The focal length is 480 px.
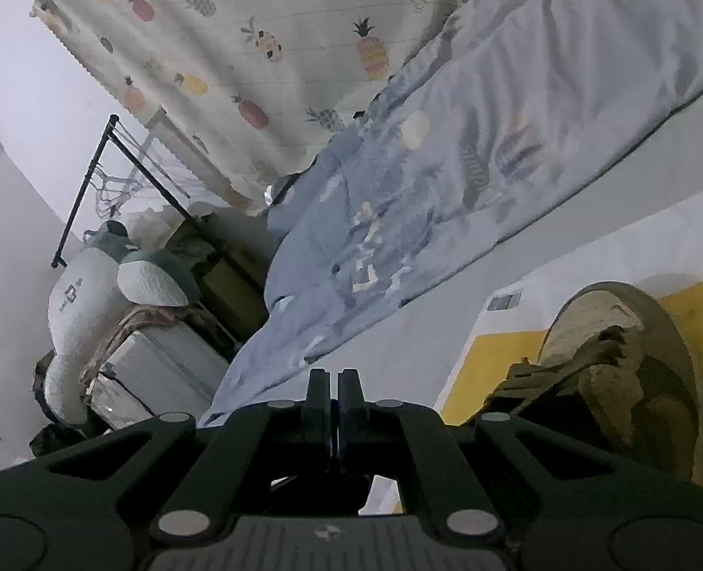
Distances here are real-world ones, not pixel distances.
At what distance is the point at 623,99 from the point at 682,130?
16.8 cm

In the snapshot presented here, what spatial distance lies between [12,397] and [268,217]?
145.2 cm

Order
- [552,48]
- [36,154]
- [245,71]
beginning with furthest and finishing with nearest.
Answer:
[36,154] > [245,71] > [552,48]

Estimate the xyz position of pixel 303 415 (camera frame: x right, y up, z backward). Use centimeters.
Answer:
(-1.0, -2.7, -9.9)

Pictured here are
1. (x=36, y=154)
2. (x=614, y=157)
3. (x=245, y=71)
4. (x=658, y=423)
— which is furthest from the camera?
(x=36, y=154)

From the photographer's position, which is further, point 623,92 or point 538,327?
point 623,92

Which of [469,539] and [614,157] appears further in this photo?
[614,157]

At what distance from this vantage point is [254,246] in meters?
1.784

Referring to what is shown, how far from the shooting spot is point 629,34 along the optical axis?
55.0cm

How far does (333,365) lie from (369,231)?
364mm

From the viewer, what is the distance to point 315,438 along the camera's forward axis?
0.298ft

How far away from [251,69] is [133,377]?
3.351 feet

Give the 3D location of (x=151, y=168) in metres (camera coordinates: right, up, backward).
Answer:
(-0.743, 0.435, -1.691)

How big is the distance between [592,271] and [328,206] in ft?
3.014

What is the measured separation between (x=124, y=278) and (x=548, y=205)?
1318 mm

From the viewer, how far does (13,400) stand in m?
1.782

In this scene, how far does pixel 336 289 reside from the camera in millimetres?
992

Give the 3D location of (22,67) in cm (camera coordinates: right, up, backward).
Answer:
(-155.7, 103.0, -177.9)

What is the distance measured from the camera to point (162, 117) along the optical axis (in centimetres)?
165.5

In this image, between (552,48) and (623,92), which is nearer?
(623,92)

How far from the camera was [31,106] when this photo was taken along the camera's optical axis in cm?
190.0

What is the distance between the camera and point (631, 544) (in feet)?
0.167

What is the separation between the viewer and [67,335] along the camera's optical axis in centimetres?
148.8
